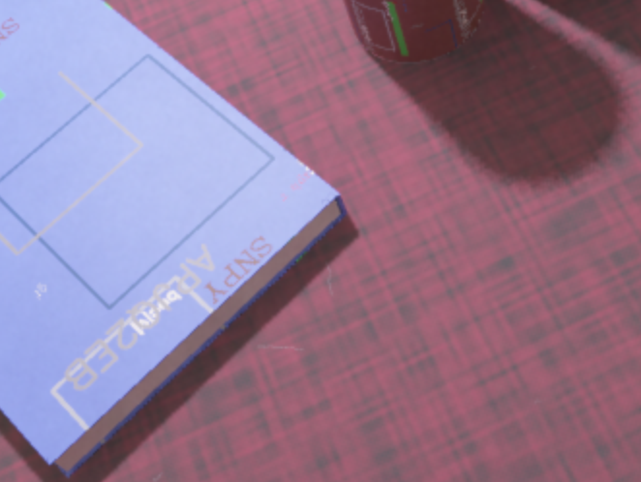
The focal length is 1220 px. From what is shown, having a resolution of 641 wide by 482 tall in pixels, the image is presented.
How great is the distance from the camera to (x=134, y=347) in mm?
523

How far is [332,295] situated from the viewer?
1.748 ft

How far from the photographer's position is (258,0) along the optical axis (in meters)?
0.62

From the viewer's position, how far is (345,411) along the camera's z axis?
50.6cm

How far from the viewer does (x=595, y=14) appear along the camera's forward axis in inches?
22.49

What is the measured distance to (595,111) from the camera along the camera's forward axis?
1.790ft

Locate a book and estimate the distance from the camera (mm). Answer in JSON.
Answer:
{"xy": [62, 202], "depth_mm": 568}

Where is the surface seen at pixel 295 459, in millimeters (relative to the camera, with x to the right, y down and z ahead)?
(-10, 89, 501)

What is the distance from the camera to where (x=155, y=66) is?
59.4 centimetres

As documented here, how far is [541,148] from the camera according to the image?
1.782ft

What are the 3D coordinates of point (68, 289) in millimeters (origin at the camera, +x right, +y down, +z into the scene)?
(-109, 21, 544)
